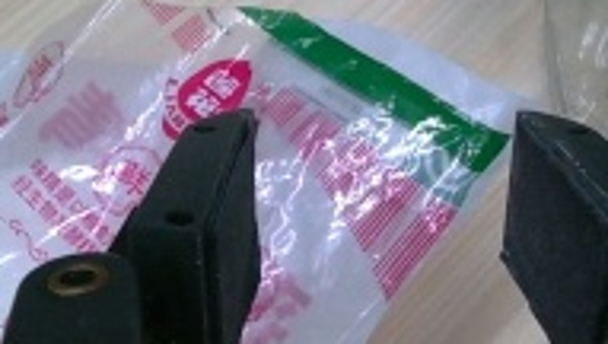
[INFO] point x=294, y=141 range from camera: 0.179 metres
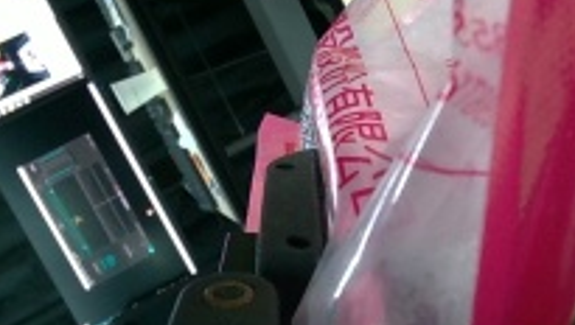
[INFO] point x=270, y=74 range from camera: 2.177 metres
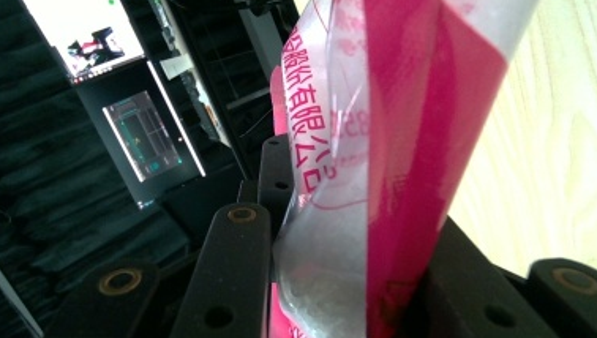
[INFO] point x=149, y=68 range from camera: 1.651 metres
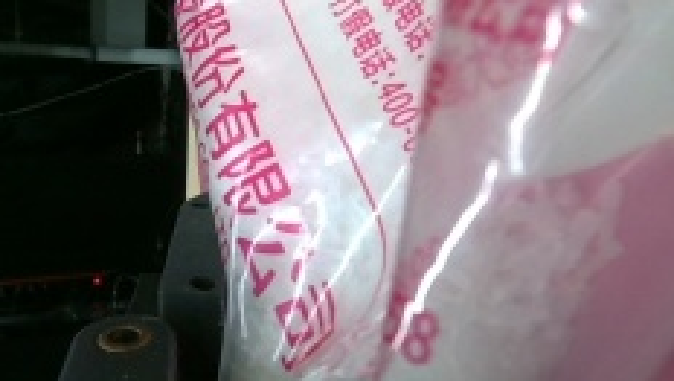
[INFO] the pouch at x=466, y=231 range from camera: 0.060 metres
